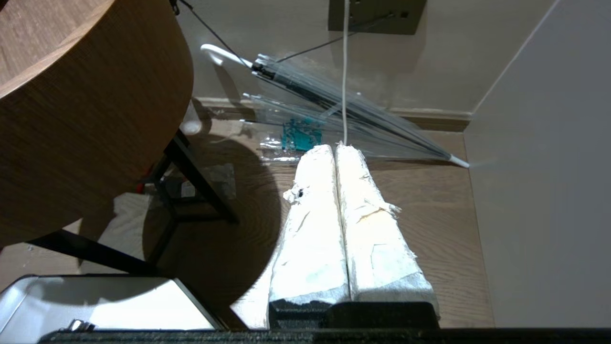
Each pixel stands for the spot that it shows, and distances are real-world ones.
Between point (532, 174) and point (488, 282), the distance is 284 millimetres.
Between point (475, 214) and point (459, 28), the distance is 438 millimetres.
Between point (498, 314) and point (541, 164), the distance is 335 millimetres.
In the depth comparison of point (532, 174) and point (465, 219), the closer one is point (532, 174).
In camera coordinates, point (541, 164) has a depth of 533 millimetres.
